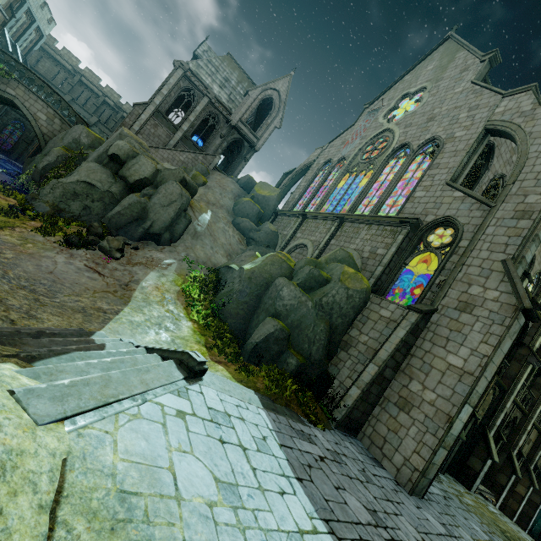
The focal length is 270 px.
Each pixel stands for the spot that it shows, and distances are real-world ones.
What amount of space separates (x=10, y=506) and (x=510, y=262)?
46.9ft

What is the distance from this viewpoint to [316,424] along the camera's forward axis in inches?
360

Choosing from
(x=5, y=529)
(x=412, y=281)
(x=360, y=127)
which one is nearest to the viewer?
(x=5, y=529)

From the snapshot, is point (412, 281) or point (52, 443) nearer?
point (52, 443)

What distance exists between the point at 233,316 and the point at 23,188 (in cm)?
1896

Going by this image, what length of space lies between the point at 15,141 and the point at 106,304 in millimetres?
43801

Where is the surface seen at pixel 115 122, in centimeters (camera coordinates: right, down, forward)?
(-2355, -2252, 4106)

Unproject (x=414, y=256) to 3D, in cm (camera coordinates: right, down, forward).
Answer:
(763, -74, 1432)

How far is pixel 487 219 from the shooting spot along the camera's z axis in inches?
485

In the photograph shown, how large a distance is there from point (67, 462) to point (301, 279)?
1125cm

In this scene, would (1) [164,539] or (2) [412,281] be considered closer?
(1) [164,539]

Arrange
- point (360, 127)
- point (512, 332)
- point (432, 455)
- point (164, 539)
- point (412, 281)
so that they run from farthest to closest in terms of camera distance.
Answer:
point (360, 127), point (412, 281), point (512, 332), point (432, 455), point (164, 539)

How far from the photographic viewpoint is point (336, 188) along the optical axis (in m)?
24.1

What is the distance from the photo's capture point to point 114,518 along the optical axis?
8.91 ft

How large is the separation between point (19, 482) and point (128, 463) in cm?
122

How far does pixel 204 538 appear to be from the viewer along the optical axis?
3.12 m

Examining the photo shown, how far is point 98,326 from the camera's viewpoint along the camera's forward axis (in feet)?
27.0

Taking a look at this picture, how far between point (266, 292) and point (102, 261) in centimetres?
778

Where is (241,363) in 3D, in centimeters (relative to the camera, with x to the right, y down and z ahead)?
(-115, 369, 1068)

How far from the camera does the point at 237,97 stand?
32.0m

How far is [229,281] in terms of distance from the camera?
1559 cm

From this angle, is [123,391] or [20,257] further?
[20,257]

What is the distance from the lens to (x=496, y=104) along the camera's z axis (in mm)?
15844
